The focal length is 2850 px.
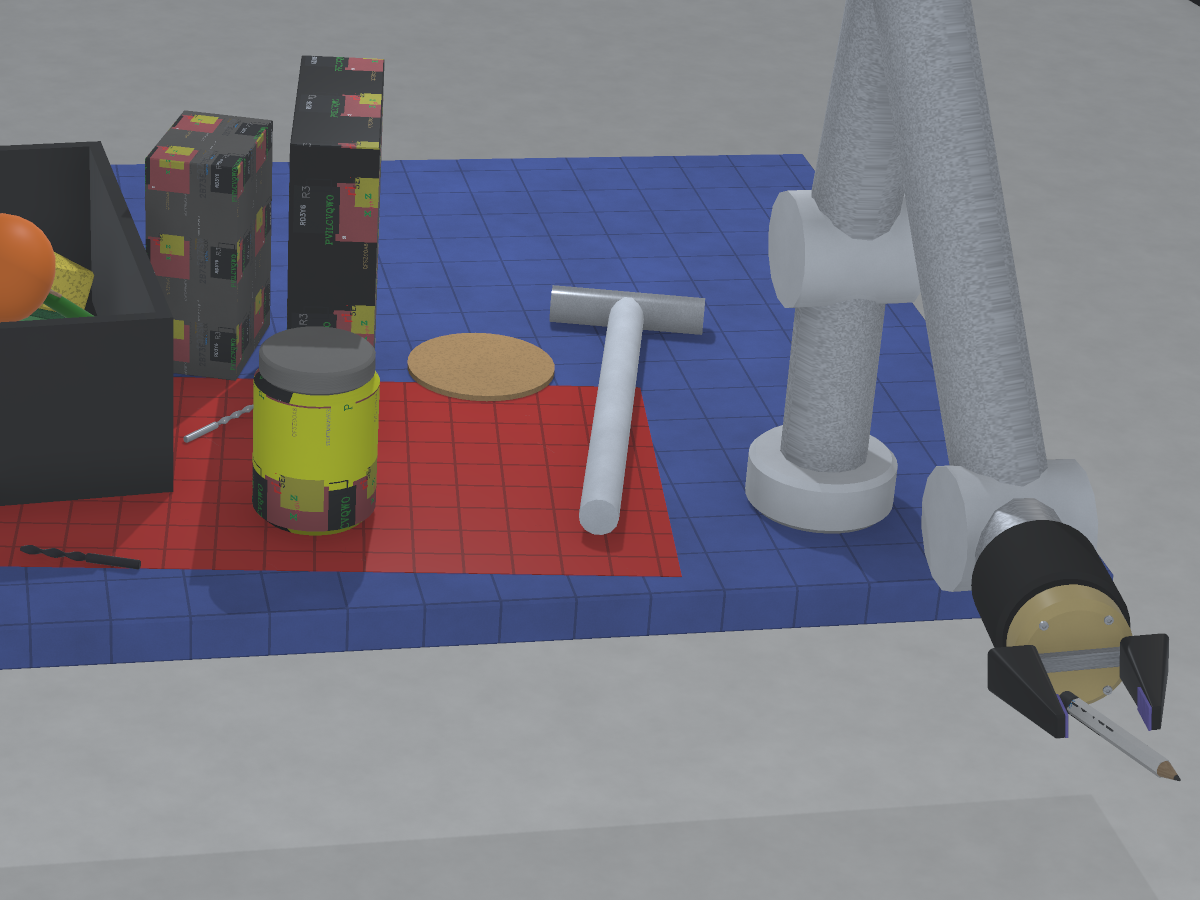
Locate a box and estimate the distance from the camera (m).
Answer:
(212,237), 1.888 m

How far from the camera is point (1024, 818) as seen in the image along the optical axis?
3.005 m

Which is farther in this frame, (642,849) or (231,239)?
(642,849)

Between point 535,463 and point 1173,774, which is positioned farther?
point 535,463

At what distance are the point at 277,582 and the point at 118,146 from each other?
2.969 meters

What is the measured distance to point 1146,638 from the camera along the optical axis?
4.818 ft

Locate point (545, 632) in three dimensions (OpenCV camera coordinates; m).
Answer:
(-0.033, 0.109, 1.708)

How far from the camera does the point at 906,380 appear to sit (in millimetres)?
2007

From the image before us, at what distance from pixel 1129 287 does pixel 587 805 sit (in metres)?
1.680

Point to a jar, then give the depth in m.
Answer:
(315, 430), 1.710 m

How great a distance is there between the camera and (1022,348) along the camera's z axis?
161.4 cm

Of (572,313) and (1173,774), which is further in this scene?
(572,313)

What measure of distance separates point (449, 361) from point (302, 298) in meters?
0.189

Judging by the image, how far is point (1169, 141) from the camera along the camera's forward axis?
4.894m

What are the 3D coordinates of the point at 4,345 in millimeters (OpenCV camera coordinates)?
(-357, -63, 1709)

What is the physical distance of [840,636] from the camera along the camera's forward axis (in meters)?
3.319

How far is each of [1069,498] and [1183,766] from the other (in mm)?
1588

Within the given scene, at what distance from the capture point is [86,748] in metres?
3.007

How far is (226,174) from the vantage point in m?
1.867
